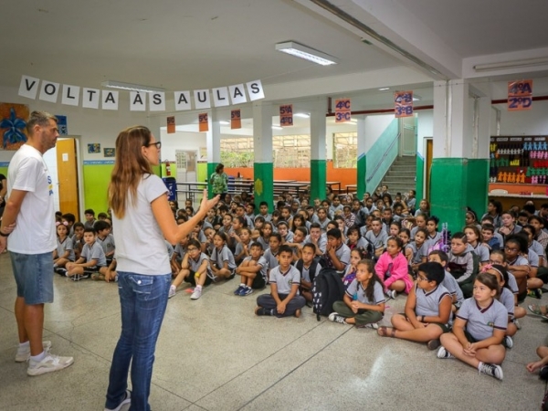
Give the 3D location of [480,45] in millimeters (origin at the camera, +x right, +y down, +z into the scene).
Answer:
(3138, -2431, 6285)

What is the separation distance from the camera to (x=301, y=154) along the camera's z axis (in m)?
19.8

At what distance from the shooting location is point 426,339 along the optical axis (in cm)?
348

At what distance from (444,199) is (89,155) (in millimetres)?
8457

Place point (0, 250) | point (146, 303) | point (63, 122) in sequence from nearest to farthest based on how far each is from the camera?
point (146, 303) < point (0, 250) < point (63, 122)

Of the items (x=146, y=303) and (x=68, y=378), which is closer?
(x=146, y=303)

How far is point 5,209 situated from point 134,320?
126 centimetres

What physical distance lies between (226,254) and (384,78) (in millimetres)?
4592

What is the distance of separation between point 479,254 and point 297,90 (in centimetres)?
529

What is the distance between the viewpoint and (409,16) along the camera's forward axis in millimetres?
4902

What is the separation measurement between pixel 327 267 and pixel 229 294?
1241 millimetres

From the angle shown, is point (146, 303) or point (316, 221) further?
point (316, 221)

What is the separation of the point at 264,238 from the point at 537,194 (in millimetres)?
7432

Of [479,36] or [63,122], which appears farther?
[63,122]

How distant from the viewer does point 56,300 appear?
4805 millimetres

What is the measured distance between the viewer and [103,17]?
4.95 metres

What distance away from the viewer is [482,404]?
2674 millimetres

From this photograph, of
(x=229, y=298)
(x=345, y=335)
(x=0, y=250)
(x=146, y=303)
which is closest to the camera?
(x=146, y=303)

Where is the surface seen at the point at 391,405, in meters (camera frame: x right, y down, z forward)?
(0.75, 1.29, 2.66)

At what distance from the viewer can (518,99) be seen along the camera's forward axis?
7297 millimetres

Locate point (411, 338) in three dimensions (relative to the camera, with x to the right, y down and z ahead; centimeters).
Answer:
(119, 115, 358)

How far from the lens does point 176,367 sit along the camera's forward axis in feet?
10.5

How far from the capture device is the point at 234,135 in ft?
72.0
